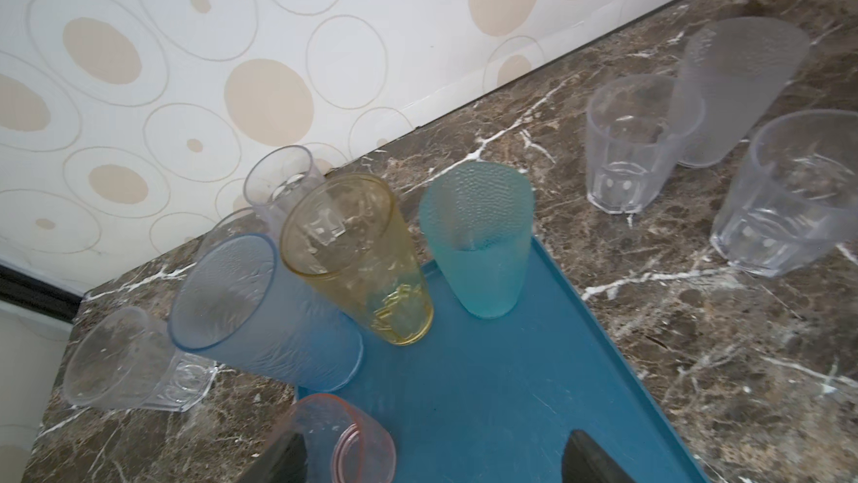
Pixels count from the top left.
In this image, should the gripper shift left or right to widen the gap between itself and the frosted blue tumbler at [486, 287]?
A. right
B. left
B
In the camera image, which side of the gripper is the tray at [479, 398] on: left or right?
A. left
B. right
B
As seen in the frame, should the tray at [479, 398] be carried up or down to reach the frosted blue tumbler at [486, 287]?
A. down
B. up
B
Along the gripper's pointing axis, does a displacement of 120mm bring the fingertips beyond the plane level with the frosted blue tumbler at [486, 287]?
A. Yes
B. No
B
